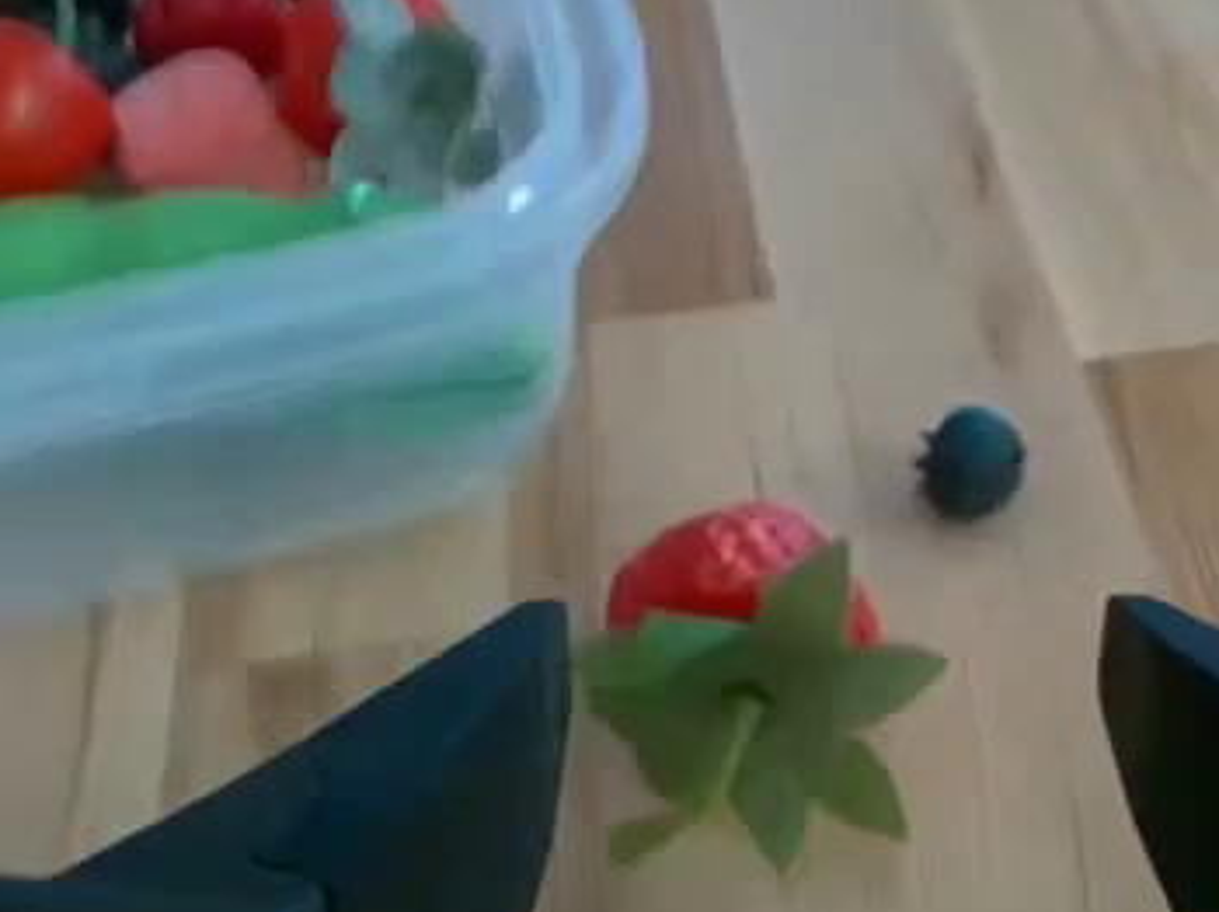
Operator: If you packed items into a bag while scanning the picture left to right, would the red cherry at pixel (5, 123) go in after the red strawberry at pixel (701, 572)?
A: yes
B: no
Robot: B
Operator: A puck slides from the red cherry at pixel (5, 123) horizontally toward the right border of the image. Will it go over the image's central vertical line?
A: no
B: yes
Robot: B
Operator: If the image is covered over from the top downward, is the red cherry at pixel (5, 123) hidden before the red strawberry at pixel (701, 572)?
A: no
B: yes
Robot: B
